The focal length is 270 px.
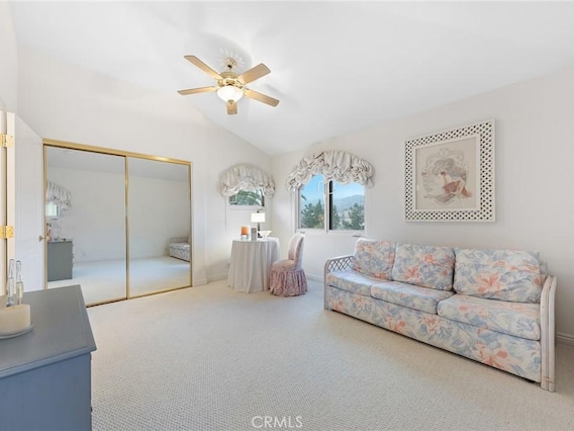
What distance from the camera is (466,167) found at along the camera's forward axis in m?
3.00

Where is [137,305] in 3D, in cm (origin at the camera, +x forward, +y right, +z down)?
(369, -202, 121)

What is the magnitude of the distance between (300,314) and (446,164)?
2.48 metres

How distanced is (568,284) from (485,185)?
1146mm

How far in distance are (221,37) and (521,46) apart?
2.83 m

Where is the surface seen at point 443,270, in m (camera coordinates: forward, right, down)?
(2.74, 1.60, 0.56)

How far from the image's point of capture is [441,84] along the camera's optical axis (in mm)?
2904

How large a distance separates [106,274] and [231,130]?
309 centimetres

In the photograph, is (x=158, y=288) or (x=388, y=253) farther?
(x=158, y=288)

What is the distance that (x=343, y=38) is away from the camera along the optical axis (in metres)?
2.59

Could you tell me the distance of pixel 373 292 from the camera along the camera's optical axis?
112 inches

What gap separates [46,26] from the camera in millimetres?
3003

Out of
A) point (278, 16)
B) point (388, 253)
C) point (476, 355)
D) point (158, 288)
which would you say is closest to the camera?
point (476, 355)

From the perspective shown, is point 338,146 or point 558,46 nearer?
point 558,46

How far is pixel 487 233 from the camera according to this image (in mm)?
2900

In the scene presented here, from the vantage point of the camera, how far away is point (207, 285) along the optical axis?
4.60 m

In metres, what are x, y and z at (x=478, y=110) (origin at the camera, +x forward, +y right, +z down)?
(2.94, 2.11, -1.15)

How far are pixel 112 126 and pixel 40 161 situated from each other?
1.07 meters

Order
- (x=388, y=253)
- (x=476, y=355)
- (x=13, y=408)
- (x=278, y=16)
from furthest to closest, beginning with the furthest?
(x=388, y=253) → (x=278, y=16) → (x=476, y=355) → (x=13, y=408)

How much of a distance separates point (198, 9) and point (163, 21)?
1.66 feet

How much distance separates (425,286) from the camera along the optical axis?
2.78 meters

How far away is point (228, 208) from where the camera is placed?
5072mm

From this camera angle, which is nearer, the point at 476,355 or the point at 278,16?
the point at 476,355
